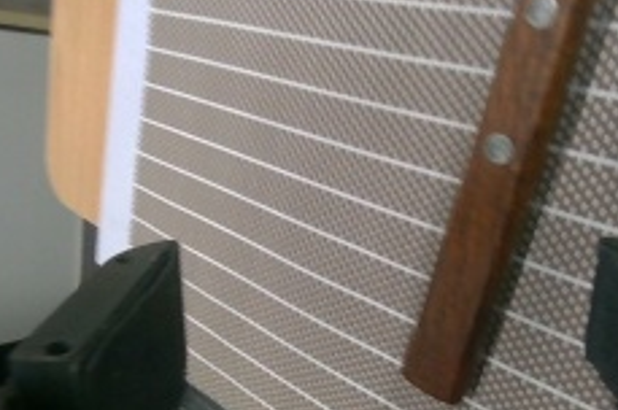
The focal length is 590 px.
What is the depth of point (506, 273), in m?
0.130
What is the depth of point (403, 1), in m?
0.142
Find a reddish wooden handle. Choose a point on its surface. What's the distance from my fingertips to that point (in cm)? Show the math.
Where the fingertips would meet: at (377, 282), depth ≈ 11.4 cm
Reddish wooden handle: at (538, 49), depth ≈ 10.9 cm
Ahead = object depth − fingertip depth = 10.9 − 11.4 = -0.5 cm
Right of the fingertips ≈ 3.0 cm
Down from the fingertips ≈ -4.4 cm
Total distance = √(ahead² + right² + down²) = √((-0.5)² + 3.0² + (-4.4)²) = 5.3 cm
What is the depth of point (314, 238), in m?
0.171
